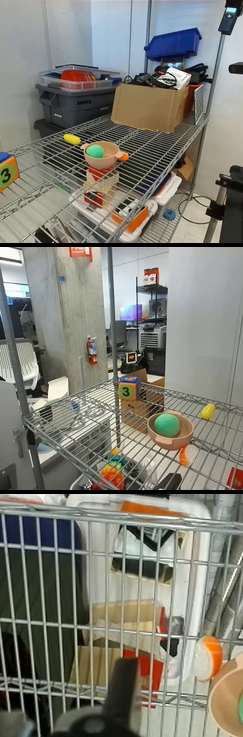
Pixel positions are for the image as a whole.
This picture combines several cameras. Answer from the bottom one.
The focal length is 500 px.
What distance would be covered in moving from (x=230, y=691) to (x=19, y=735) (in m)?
0.54

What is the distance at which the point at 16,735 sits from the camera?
111mm

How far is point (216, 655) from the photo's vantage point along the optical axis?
62.6 cm

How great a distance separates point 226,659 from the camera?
64.8 centimetres

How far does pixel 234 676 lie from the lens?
605 millimetres

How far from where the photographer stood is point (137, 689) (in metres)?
0.14

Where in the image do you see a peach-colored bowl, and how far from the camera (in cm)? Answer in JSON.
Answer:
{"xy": [224, 707], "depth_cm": 63.1}

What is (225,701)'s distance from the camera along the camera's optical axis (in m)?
0.63

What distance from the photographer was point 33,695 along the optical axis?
3.374 ft

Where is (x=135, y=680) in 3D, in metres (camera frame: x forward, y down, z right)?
(0.139, 0.018, 0.004)

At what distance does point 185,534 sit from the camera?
0.97 m

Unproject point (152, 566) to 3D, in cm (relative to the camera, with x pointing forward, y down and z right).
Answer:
(99.6, -9.8, 6.2)
